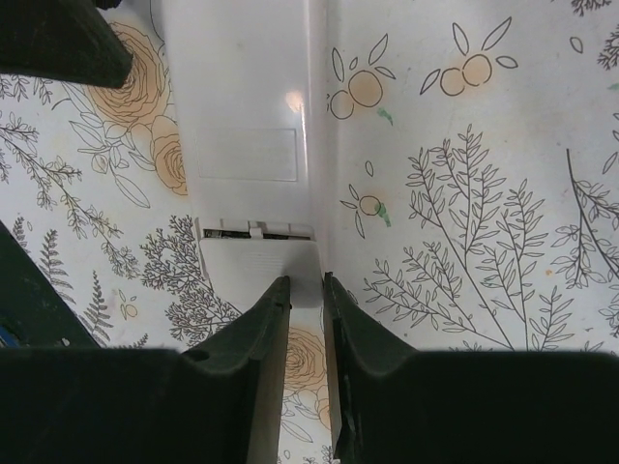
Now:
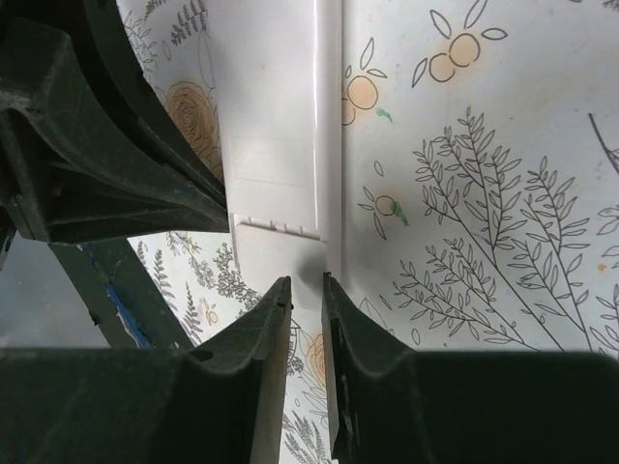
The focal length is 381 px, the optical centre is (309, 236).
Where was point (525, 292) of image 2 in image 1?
[485, 290]
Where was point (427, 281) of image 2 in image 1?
[400, 279]
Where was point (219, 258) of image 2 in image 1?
[149, 245]
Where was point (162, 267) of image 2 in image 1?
[54, 251]
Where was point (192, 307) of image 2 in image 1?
[100, 300]
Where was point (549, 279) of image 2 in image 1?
[507, 280]
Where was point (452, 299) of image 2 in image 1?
[420, 295]
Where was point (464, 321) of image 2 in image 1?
[428, 314]
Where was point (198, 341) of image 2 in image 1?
[105, 338]
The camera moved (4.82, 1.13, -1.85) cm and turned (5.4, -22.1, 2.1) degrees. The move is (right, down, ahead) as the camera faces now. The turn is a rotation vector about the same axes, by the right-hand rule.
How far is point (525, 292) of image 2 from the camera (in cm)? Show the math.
In image 1: (485, 290)
Lens distortion: small
With the camera's turn undone = (485, 290) rotated by (-5.4, 22.1, -2.1) degrees = (727, 340)
Disparity in x = 727 − 525 = 202 px
Pixels from centre = 727 − 309 = 418 px
Depth = (focal length × move right − pixels from centre × move ahead) / disparity = (381 × 4.82 − 418 × (-1.85)) / 202 = (1836.42 − (-773.3)) / 202 = 2609.72 / 202 = 12.9 cm
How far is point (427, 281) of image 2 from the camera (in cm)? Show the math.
In image 1: (400, 279)
Lens distortion: small
With the camera's turn undone = (400, 279) rotated by (-5.4, 22.1, -2.1) degrees = (587, 321)
Disparity in x = 587 − 427 = 160 px
Pixels from centre = 587 − 309 = 278 px
Depth = (focal length × move right − pixels from centre × move ahead) / disparity = (381 × 4.82 − 278 × (-1.85)) / 160 = (1836.42 − (-514.3)) / 160 = 2350.72 / 160 = 14.7 cm
